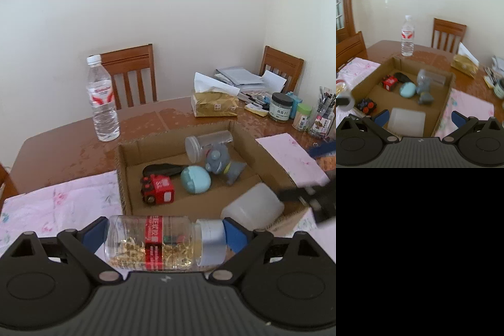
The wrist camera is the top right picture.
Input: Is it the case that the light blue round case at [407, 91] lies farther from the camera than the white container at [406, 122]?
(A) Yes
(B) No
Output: (A) Yes
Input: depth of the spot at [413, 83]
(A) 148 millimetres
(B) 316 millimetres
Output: (B) 316 millimetres
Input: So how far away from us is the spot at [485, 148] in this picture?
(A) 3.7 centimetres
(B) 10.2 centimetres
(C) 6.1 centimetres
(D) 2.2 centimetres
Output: (A) 3.7 centimetres
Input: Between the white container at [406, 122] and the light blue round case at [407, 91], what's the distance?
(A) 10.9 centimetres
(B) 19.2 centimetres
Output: (A) 10.9 centimetres
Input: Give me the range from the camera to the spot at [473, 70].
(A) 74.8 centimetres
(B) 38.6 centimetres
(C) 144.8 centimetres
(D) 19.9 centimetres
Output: (B) 38.6 centimetres
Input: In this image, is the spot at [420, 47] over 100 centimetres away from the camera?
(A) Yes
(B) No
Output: (B) No
